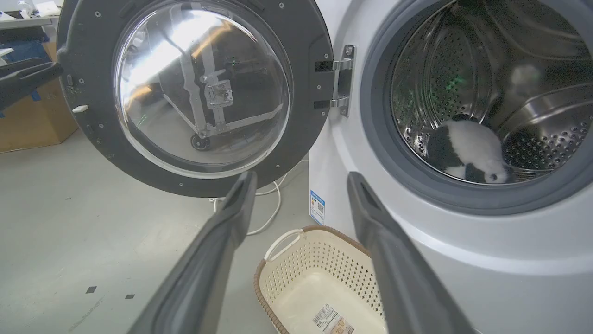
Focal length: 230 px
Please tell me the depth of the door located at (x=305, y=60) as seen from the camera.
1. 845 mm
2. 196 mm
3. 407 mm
3. 407 mm
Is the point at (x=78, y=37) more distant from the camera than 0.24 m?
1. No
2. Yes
2. Yes
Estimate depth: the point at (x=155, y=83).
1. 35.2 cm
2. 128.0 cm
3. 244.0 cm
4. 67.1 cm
1. 35.2 cm
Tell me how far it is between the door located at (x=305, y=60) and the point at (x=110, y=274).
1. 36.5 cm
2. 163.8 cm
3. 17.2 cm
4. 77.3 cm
4. 77.3 cm
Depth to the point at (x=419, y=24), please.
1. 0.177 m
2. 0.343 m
2. 0.343 m
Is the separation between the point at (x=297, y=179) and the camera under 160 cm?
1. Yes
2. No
1. Yes
